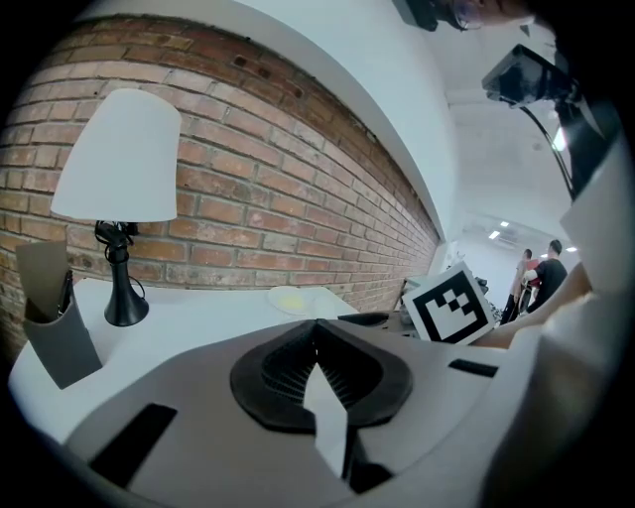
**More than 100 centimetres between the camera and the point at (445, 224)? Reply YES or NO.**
YES

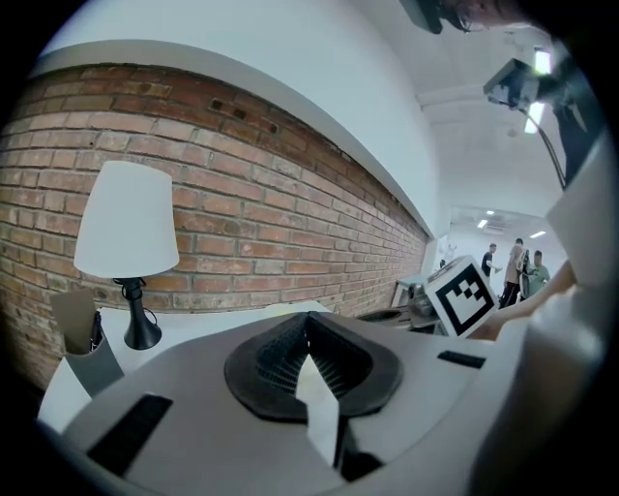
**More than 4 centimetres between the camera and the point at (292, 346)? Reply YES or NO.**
YES

